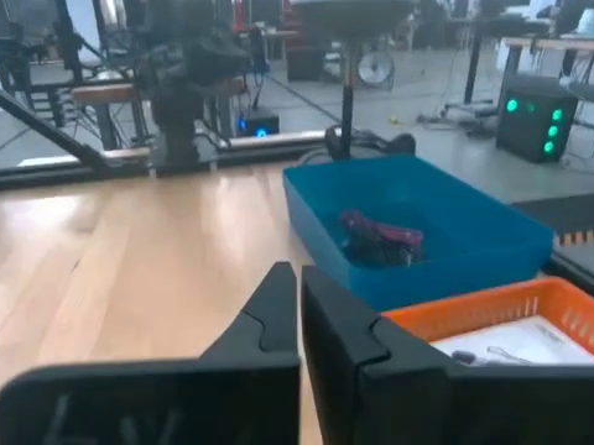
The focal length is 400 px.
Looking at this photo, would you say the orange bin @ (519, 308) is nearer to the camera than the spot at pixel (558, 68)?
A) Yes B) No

A

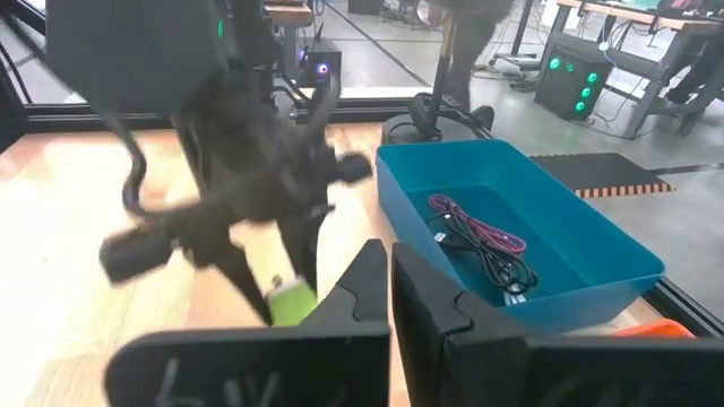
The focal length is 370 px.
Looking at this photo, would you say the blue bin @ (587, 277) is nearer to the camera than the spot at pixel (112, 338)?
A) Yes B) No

B

